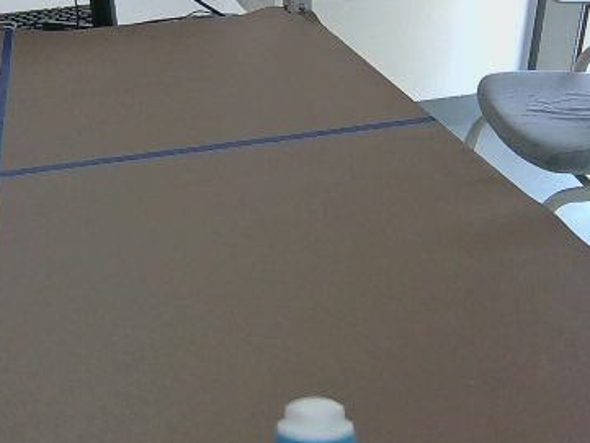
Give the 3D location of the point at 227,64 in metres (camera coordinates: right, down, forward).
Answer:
(-0.076, -0.179, 0.846)

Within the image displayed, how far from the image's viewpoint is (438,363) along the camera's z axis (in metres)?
0.432

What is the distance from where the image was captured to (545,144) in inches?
66.09

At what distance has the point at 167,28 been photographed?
37.86 inches

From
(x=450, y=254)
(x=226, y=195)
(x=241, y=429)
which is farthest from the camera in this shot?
(x=226, y=195)

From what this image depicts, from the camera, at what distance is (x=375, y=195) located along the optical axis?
593 mm

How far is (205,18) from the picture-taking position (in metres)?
0.997

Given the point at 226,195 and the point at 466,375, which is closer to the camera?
the point at 466,375

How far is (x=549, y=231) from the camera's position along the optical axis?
55.2 centimetres

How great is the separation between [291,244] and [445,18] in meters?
2.333

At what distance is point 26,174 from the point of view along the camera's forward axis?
61.6 centimetres

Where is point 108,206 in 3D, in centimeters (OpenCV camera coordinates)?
(-14.3, -1.1, 57.3)

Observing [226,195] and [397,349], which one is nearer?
[397,349]

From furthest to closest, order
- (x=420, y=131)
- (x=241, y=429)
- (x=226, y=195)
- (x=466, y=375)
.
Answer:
(x=420, y=131)
(x=226, y=195)
(x=466, y=375)
(x=241, y=429)

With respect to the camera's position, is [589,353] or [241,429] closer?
[241,429]

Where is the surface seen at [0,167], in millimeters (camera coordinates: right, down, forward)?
(-250, -45, 627)

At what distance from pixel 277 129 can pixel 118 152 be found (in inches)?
5.78

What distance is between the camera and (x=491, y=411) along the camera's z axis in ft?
1.323

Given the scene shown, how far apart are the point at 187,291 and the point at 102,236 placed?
0.094 metres

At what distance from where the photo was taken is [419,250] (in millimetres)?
527

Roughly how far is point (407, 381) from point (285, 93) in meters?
0.418

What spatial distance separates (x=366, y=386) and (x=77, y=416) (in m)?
0.153

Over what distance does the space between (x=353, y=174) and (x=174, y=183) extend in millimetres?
147
